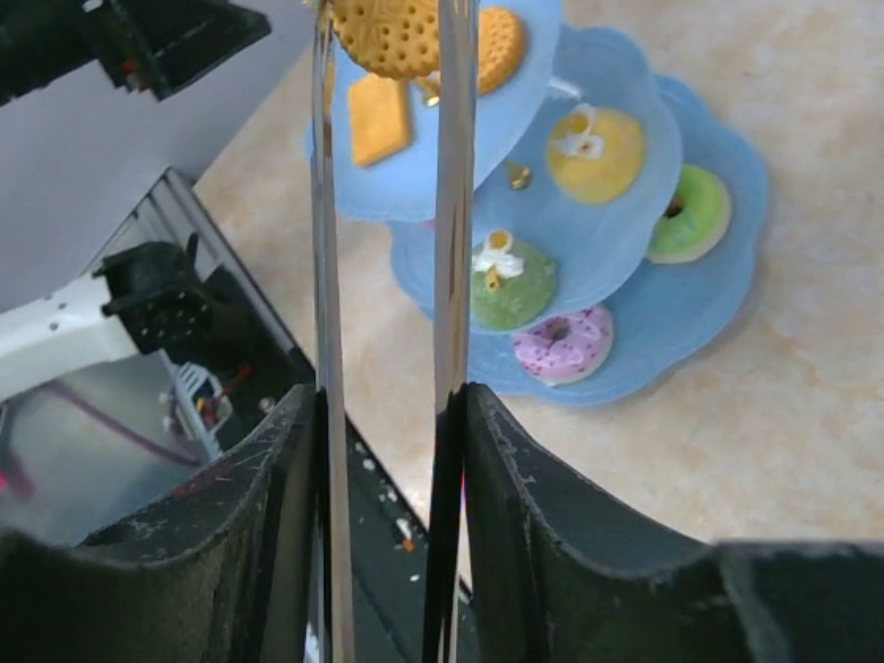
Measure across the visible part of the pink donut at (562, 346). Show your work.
True span: about 6.4 cm
Edge pixels: (521, 364), (613, 333)
Span in pixels = sqrt((613 - 521)^2 + (364 - 333)^2) = 97 px
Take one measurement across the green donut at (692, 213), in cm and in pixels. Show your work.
True span: about 6.2 cm
Edge pixels: (675, 264), (714, 176)
Span in pixels = sqrt((714 - 675)^2 + (264 - 176)^2) = 96 px
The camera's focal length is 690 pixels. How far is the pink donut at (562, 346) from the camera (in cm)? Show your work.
Depth = focal length * true span / span in pixels = 690 * 6.4 / 97 = 45.5 cm
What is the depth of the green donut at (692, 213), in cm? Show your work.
Depth = focal length * true span / span in pixels = 690 * 6.2 / 96 = 44.6 cm
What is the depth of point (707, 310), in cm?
43.4
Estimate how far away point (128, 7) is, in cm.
37.0
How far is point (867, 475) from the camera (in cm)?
36.9
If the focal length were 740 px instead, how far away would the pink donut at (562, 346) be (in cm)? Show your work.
Depth = focal length * true span / span in pixels = 740 * 6.4 / 97 = 48.8 cm
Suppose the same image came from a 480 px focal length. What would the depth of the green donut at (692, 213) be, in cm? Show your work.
Depth = focal length * true span / span in pixels = 480 * 6.2 / 96 = 31.0 cm
